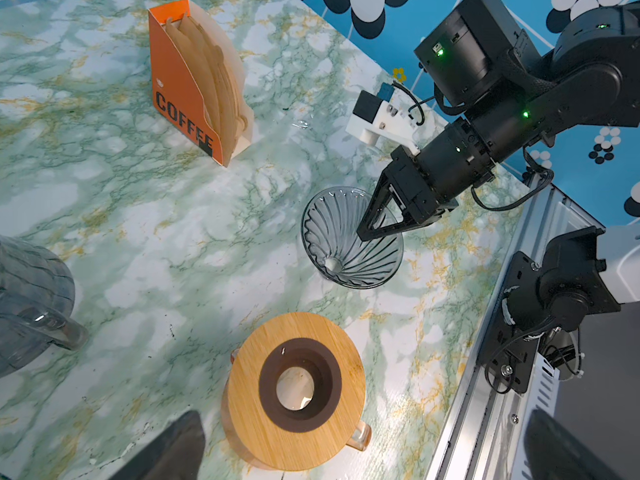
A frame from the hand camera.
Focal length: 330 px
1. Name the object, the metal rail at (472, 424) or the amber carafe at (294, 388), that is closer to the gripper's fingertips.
the amber carafe
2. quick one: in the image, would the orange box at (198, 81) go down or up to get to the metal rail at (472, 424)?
down
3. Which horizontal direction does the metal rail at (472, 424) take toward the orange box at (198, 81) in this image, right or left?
left
